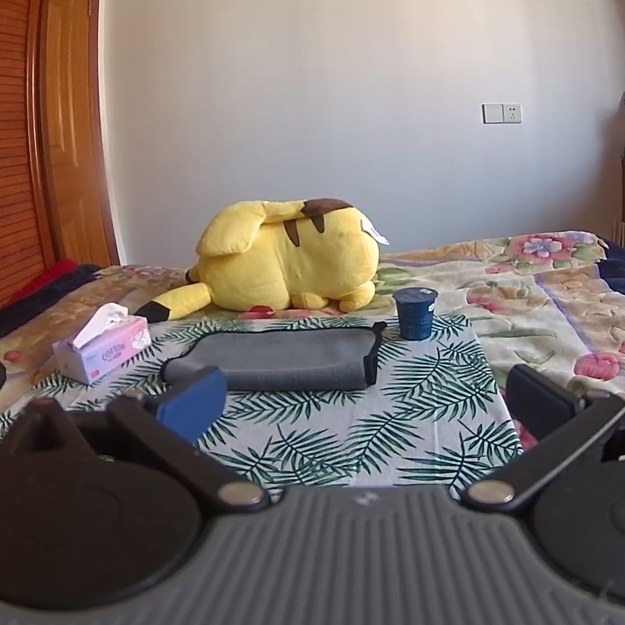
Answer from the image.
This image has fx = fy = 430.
**Question:** What is the length of the blue cup at its widest or tallest, whichever is longer?
**Answer:** 8.1 centimetres

**Question:** will need to grip the blue cup, how wide is it
**Answer:** 5.3 centimetres

**Question:** Pick the farther one: the tissue box or the yellow plush.
**Answer:** The yellow plush

**Question:** Measure the straight-line distance from the yellow plush at pixel (x=280, y=263) to the blue cup at pixel (x=415, y=313).
**Answer:** 33.2 centimetres

